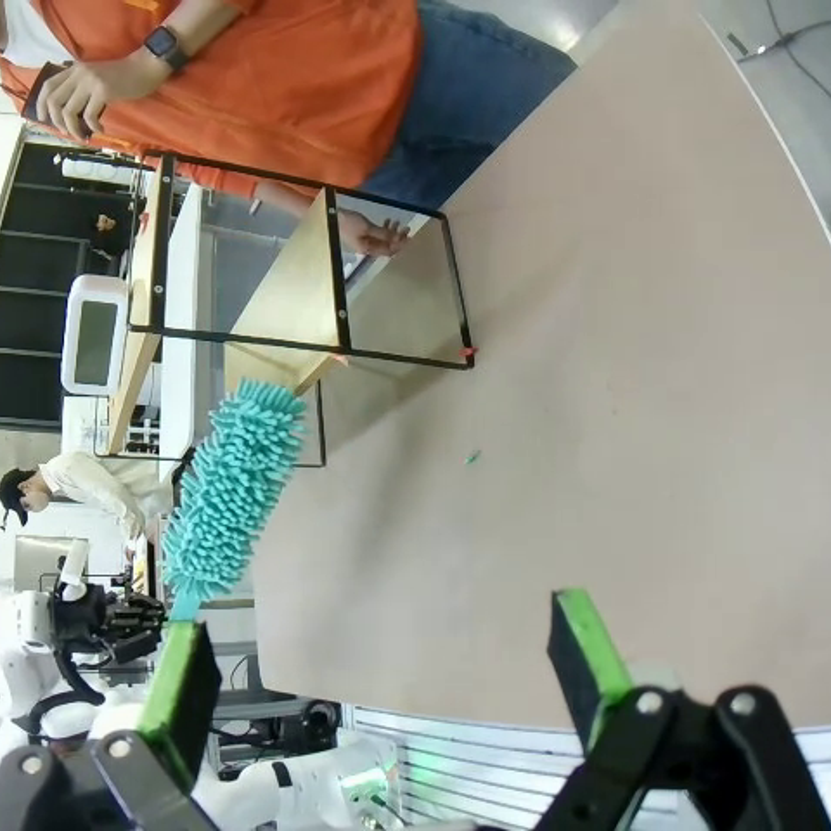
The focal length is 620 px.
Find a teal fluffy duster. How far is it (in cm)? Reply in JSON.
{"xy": [244, 463], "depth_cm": 66.1}
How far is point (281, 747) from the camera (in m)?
2.372
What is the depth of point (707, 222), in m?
0.401
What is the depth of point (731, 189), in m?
0.379
